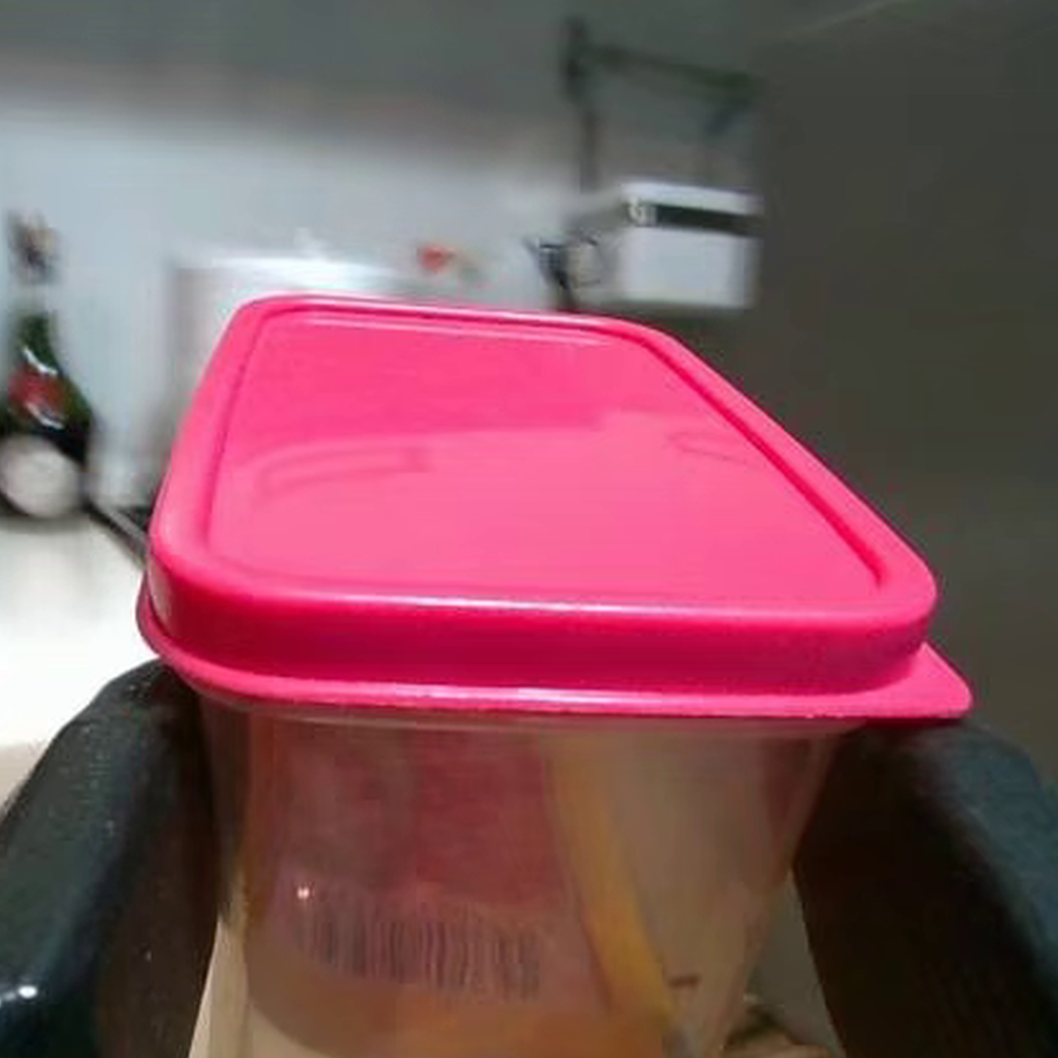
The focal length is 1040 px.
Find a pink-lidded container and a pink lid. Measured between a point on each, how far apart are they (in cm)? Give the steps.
Pink-lidded container: pixel (527, 627), depth ~ 7.0 cm
Pink lid: pixel (430, 507), depth ~ 8.8 cm
Gap in the image plane ~ 1.2 cm
Depth gap = 8.8 - 7.0 = 1.8 cm
Distance = sqrt(gap in the image plane**2 + depth gap**2) = sqrt(1.2**2 + 1.8**2) = 2.2 cm
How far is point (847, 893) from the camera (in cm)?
8.4
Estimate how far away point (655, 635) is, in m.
0.072
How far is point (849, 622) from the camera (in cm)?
7.3
